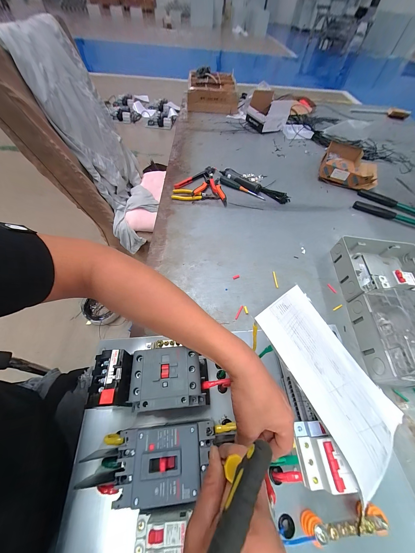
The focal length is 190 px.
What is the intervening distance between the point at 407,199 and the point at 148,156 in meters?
1.893

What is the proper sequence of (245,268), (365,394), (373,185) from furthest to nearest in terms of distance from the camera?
(373,185) > (245,268) > (365,394)

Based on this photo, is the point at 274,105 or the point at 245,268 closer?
the point at 245,268

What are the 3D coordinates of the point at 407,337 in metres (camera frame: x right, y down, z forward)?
(0.360, 0.109, 0.349)

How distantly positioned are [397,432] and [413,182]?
1009 mm

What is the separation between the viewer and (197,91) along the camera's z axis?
1.024 meters

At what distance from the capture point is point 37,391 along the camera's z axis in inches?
15.25

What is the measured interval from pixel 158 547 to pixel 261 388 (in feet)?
0.647

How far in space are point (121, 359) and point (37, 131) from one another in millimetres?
606

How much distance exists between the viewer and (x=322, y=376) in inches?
12.00

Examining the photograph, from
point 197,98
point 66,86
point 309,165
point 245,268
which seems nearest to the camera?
point 245,268

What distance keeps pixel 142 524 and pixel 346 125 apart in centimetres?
143.6

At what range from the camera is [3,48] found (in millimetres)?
466

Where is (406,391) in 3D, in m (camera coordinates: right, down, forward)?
(0.389, 0.226, 0.379)

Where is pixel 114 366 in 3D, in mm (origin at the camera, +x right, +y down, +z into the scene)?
(-121, 117, 253)

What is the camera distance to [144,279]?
0.827 feet

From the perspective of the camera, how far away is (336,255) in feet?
1.787

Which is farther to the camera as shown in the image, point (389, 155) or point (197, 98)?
point (197, 98)

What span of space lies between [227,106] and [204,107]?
0.417 feet

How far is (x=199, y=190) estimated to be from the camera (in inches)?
26.42

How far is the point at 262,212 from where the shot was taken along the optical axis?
0.661 metres

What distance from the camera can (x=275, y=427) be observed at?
24.3 centimetres

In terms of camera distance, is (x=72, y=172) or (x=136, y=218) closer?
(x=72, y=172)
